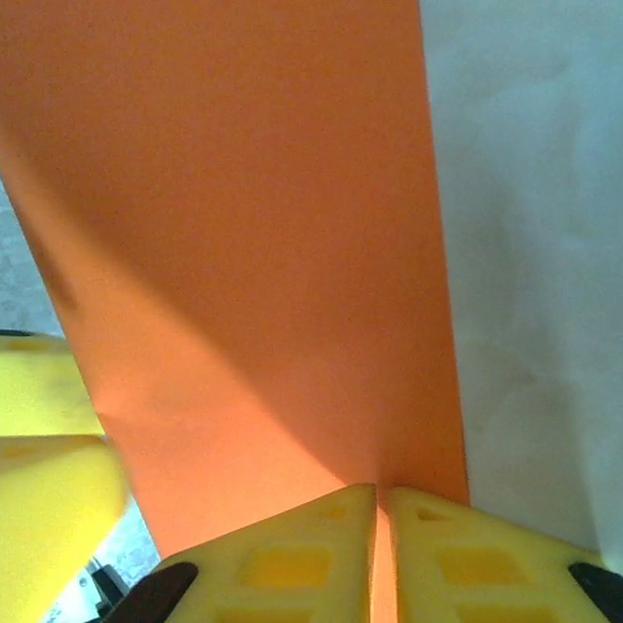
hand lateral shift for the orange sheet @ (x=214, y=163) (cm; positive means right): -3
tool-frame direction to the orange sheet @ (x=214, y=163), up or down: up
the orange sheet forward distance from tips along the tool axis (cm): 2
